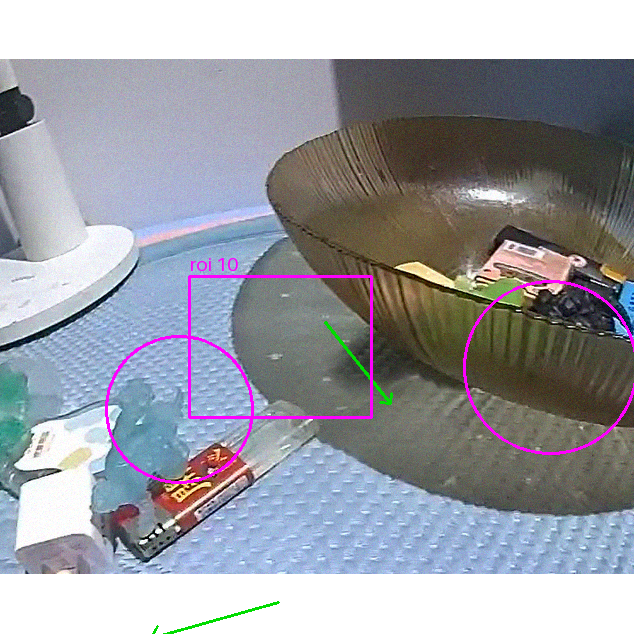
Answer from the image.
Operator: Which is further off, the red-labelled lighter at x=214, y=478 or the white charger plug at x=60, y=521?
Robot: The red-labelled lighter
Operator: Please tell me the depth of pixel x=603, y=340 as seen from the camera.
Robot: Approximately 115 millimeters
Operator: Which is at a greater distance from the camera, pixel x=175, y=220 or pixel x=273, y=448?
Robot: Pixel x=175, y=220
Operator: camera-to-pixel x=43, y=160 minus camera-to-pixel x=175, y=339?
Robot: Approximately 62 millimeters
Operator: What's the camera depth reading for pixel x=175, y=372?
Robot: Approximately 233 millimeters
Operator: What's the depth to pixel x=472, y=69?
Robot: Approximately 391 millimeters
